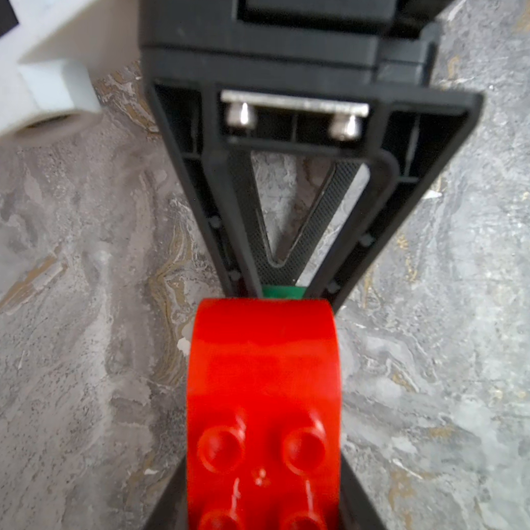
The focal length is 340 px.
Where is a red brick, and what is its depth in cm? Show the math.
Pixel: (263, 379)
Edges: (186, 427), (340, 428)
Size in pixels = √((340 − 186)² + (428 − 427)²) = 154 px
Physical size ≈ 3.2 cm
Depth = focal length × physical size ÷ size in pixels = 340 × 3.2 ÷ 154 = 7.1 cm
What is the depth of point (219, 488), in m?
0.07
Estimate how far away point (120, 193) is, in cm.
17.9
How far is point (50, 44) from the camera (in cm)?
9.0
